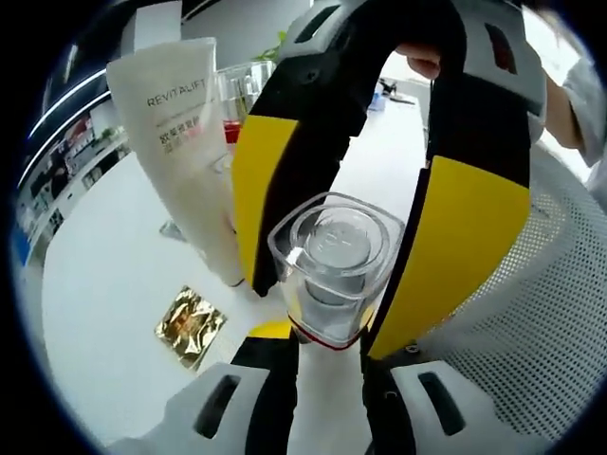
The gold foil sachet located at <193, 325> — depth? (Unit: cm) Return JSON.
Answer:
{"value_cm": 13.8}
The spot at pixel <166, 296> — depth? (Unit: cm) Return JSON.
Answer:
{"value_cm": 15.4}
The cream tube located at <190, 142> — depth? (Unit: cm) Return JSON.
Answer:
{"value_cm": 6.8}
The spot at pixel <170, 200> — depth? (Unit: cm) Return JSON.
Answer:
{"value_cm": 7.2}
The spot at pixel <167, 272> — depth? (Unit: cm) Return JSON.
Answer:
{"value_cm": 17.3}
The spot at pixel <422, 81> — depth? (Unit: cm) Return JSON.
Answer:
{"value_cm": 141.9}
